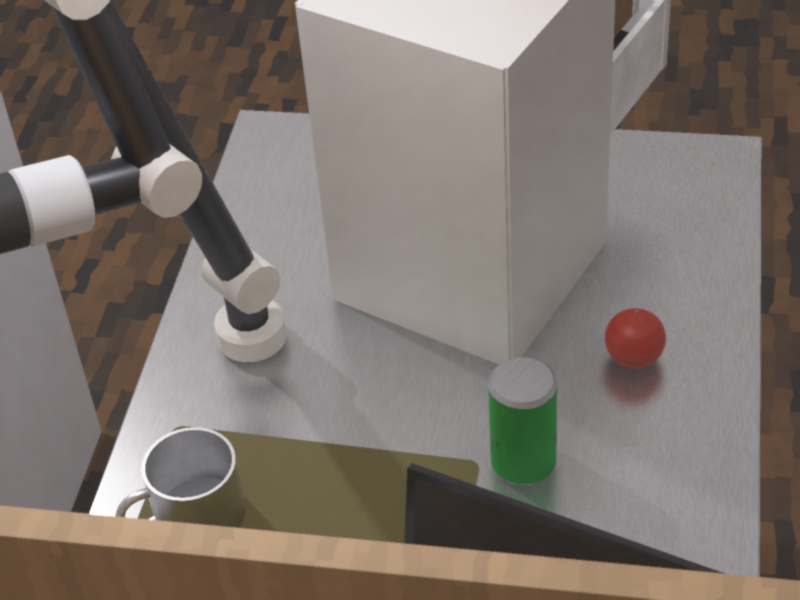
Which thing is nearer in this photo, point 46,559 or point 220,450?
point 46,559

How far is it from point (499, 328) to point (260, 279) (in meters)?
0.25

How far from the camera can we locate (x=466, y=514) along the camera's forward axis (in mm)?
1349

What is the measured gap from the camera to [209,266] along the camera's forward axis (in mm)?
1669

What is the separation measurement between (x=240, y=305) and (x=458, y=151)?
298mm

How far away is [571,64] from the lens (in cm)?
154.9

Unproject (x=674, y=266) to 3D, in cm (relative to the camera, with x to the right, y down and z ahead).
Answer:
(30.8, -3.8, 178.7)

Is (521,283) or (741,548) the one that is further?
(521,283)

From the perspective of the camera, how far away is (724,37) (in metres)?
3.24

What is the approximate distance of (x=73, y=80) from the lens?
327.3cm

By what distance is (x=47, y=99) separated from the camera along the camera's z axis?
3.23 meters

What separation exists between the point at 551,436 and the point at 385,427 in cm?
19.1

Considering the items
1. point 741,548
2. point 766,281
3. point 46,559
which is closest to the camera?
point 46,559

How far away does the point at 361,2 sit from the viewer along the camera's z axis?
4.947ft

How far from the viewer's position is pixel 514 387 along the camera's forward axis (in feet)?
4.95

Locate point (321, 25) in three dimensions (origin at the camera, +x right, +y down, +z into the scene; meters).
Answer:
(-0.074, -0.260, 1.508)

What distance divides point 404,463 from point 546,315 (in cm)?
24.7
